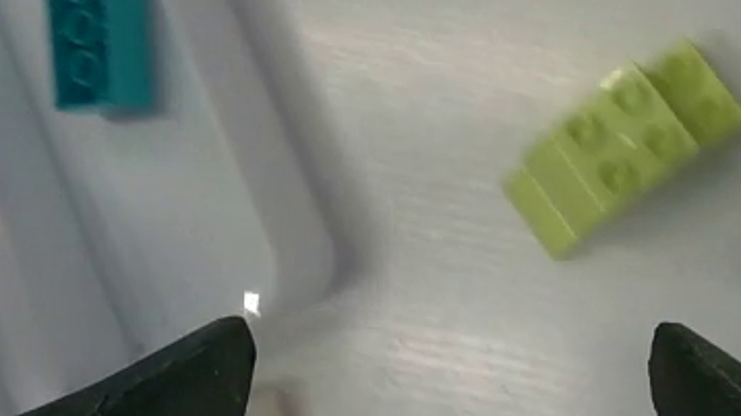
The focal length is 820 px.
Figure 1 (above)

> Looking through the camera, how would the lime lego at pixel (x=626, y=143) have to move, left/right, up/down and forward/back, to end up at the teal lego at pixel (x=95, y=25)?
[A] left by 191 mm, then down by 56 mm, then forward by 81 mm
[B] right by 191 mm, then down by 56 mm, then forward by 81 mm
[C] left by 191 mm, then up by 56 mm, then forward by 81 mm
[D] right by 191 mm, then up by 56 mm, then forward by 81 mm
C
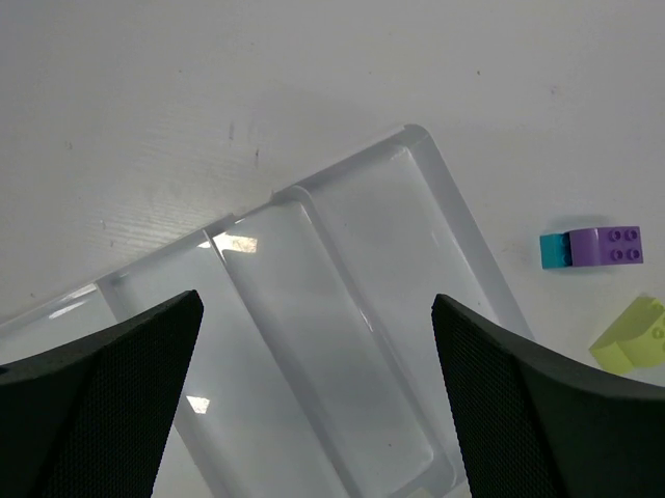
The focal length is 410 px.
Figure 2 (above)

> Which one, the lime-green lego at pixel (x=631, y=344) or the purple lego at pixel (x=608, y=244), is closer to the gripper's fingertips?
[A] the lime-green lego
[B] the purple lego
B
